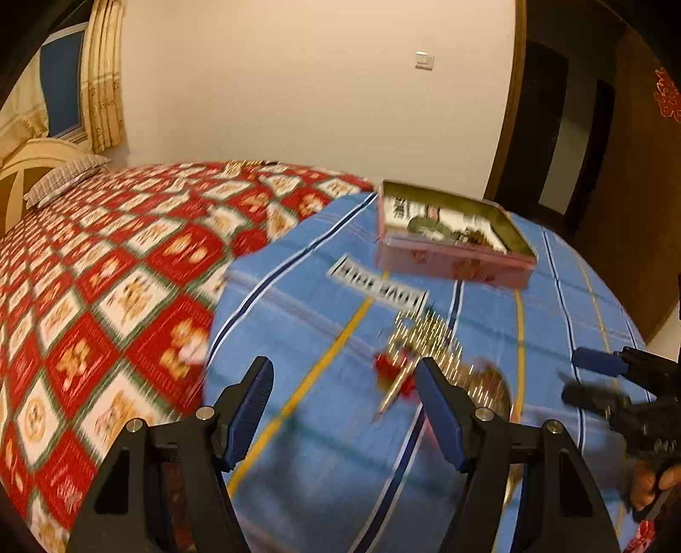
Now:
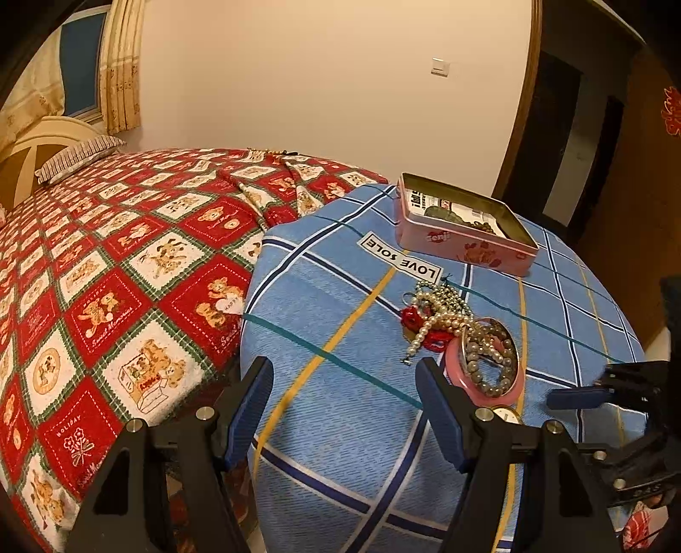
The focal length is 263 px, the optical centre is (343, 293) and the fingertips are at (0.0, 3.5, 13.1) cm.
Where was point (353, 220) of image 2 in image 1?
[324, 243]
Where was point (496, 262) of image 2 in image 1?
[490, 277]
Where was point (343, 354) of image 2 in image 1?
[304, 416]
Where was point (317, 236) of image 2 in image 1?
[282, 268]
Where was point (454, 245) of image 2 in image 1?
[441, 264]
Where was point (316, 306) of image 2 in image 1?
[276, 358]
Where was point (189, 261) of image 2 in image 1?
[153, 304]
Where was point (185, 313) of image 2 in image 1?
[151, 363]
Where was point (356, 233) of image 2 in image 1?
[325, 261]
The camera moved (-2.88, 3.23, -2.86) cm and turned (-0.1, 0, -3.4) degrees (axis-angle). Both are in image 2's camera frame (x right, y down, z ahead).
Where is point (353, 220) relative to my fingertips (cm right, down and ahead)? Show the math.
In image 1: (324, 243)
Lens distortion: small
With the camera's turn undone = (324, 243) rotated by (0.1, 0, 3.4) degrees = (327, 241)
Shift in x = 327 - 353 = -26 px
Pixels from centre = 327 - 343 = -16 px
Depth = (focal length * move right - pixels from centre * move ahead) / shift = (263 * (-2.88) - (-16) * (-2.86)) / (-26) = (-757.44 - 45.76) / (-26) = -803.2 / (-26) = 30.9 cm
Right of the camera ≈ 1.3 cm
Down from the camera ≈ -8.8 cm
Offset = (right, down, depth) - fingertips = (1.3, -8.8, 30.9) - (0.0, 3.5, 13.1) = (1.3, -12.3, 17.8) cm
Between the fingers? no
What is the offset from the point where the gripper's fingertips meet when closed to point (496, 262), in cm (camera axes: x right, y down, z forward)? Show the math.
In image 1: (490, 277)
Lens distortion: too large to triangulate
Depth by eye ≈ 29.7 cm
Right of the camera ≈ 19.9 cm
Down from the camera ≈ -3.9 cm
Offset = (right, down, depth) - fingertips = (19.9, -3.9, 29.7) - (0.0, 3.5, 13.1) = (19.9, -7.4, 16.6) cm
Between the fingers? no
